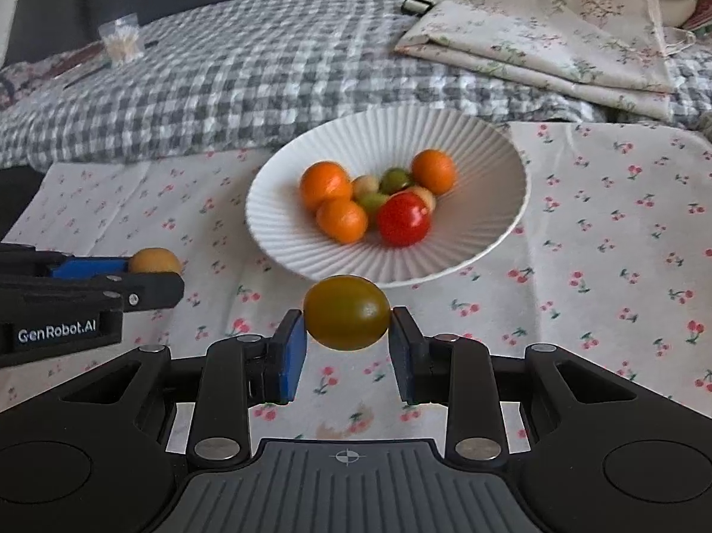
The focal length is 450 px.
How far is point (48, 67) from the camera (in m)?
0.903
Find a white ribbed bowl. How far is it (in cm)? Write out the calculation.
Location: (482, 210)
Endpoints: (253, 236), (521, 160)
Apparent size = sqrt((521 - 253)**2 + (236 - 160)**2) = 279 px
Physical size ~ 20.8 cm
Depth = focal length * physical size / apparent size = 450 * 20.8 / 279 = 33.5 cm
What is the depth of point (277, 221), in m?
0.334
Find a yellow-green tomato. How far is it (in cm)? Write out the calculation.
Location: (346, 312)
Endpoints: (346, 275), (346, 350)
Apparent size = 350 - 275 = 75 px
Physical size ~ 2.4 cm
Depth = focal length * physical size / apparent size = 450 * 2.4 / 75 = 14.4 cm
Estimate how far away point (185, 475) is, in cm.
5.2
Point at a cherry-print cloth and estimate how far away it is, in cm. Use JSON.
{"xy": [641, 258], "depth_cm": 27.0}
